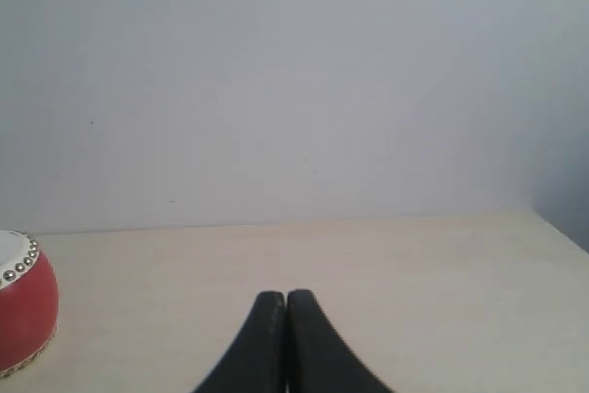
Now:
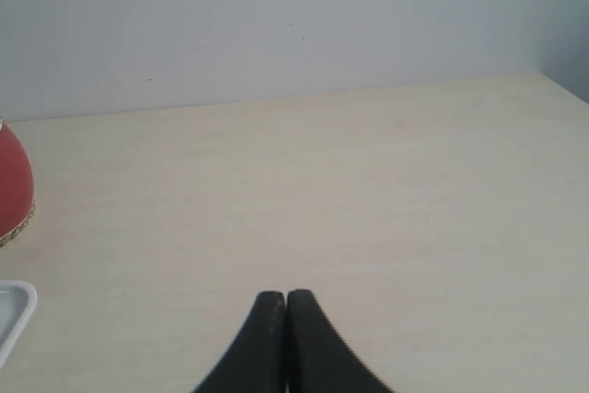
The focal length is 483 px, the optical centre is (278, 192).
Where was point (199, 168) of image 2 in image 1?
[213, 294]
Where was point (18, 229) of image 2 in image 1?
[39, 351]
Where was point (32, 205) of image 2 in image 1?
[55, 327]
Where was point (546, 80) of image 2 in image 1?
[542, 220]
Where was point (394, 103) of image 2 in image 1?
[398, 235]
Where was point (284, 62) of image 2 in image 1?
[297, 191]
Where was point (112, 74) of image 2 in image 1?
[139, 195]
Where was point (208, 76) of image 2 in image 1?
[227, 200]
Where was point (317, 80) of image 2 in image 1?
[327, 208]
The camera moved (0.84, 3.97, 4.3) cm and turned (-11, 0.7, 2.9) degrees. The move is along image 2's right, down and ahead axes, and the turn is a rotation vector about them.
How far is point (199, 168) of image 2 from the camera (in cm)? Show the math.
Match in image 1: (213, 294)
Lens distortion: small
Without the rotation = (213, 294) rotated by (11, -0.7, -2.9) degrees = (211, 203)
Disparity in y = 203 − 168 = 35 px
Pixels from centre = 203 − 192 = 11 px
Depth = (focal length × move down − pixels from centre × move ahead) ÷ disparity = (483 × 3.97 − 11 × 4.3) ÷ 35 = (1917.51 − 47.3) ÷ 35 = 1870.21 ÷ 35 = 53.4 cm
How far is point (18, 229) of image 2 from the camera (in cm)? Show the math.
Match in image 1: (39, 351)
Lens distortion: small
Without the rotation = (39, 351) rotated by (11, -0.7, -2.9) degrees = (48, 265)
Disparity in y = 265 − 229 = 36 px
Pixels from centre = 265 − 192 = 73 px
Depth = (focal length × move down − pixels from centre × move ahead) ÷ disparity = (483 × 3.97 − 73 × 4.3) ÷ 36 = (1917.51 − 313.9) ÷ 36 = 1603.61 ÷ 36 = 44.5 cm
